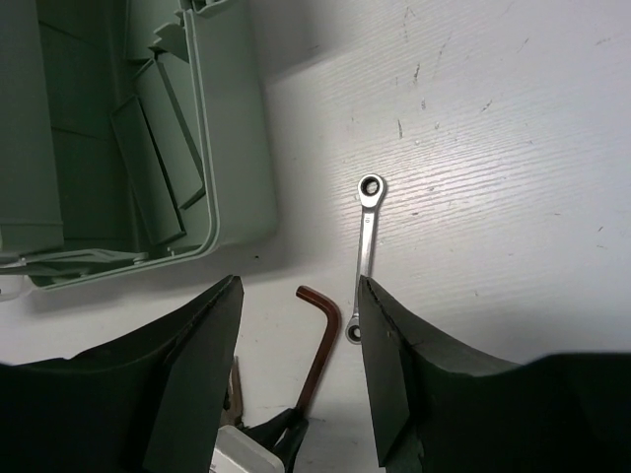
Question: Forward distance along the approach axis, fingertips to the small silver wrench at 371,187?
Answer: Still 15.2 cm.

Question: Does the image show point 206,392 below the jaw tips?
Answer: Yes.

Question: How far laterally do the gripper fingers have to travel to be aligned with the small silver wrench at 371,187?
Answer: Maybe 5.0 cm right.

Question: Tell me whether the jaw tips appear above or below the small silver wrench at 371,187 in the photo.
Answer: In the photo, the jaw tips are below the small silver wrench at 371,187.

